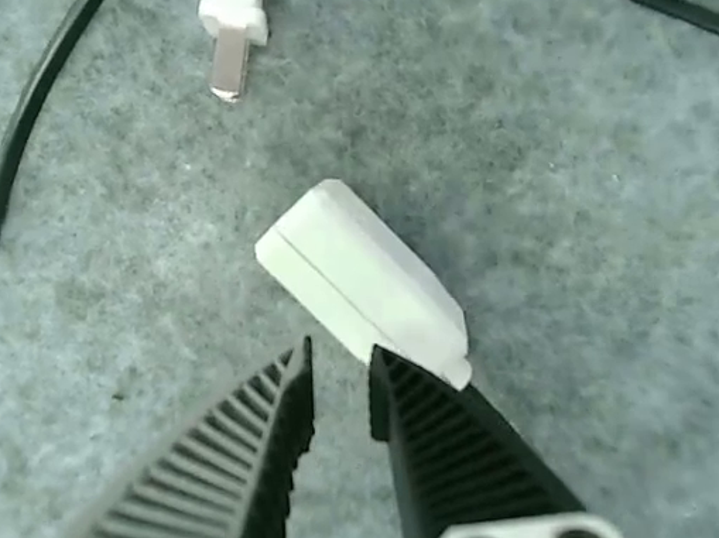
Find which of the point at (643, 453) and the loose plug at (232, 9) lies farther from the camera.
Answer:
The point at (643, 453).
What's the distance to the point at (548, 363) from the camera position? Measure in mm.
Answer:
~141mm.
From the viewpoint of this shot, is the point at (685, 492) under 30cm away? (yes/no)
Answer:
Yes.
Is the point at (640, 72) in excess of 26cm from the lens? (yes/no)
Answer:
No.
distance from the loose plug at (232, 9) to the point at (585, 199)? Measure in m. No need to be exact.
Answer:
~0.08m.
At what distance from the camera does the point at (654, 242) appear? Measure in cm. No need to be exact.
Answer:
~14cm.
